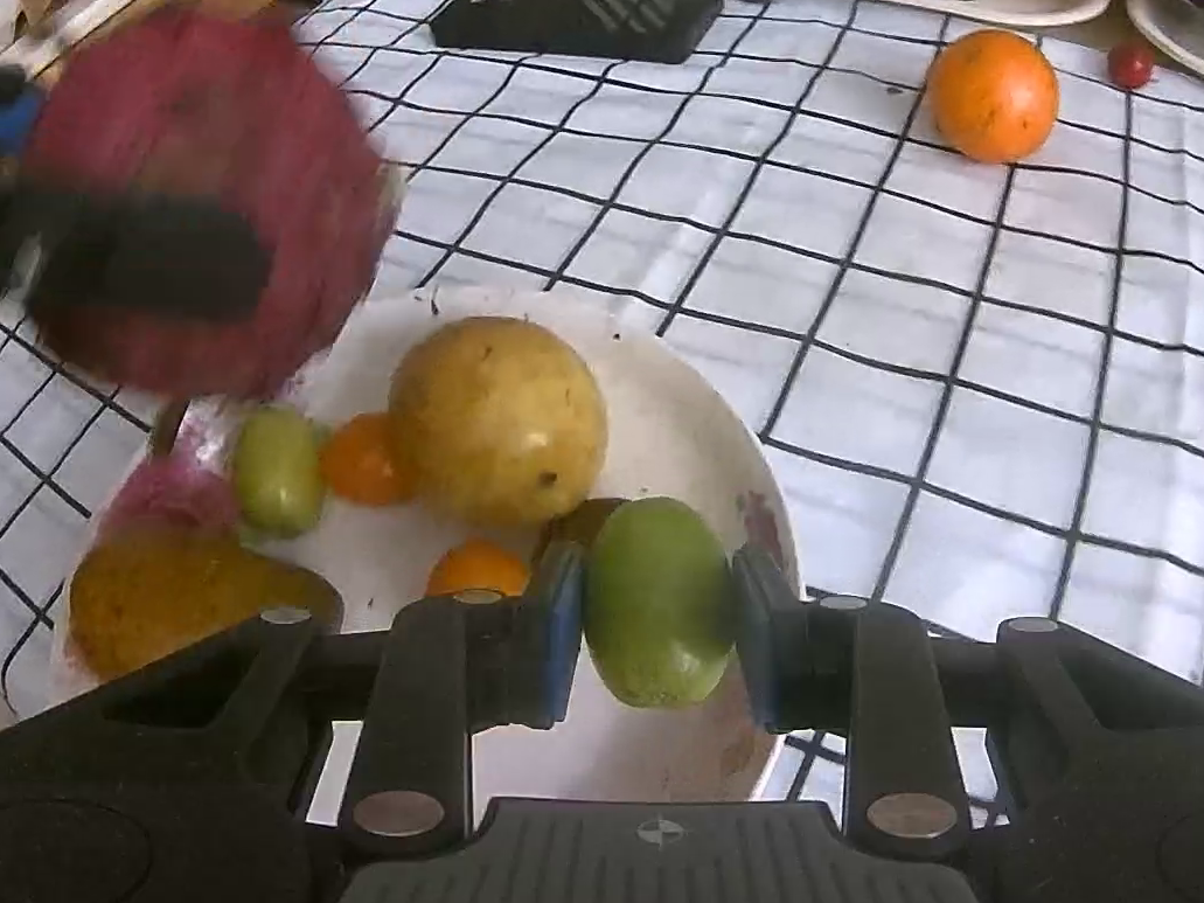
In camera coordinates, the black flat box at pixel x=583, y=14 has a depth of 42 cm.
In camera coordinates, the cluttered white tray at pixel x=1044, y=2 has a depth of 39 cm.
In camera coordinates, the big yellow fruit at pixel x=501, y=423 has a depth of 20 cm.
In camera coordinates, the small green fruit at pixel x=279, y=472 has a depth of 23 cm.
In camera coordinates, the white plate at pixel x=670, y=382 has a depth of 23 cm.
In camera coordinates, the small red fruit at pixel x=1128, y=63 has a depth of 34 cm.
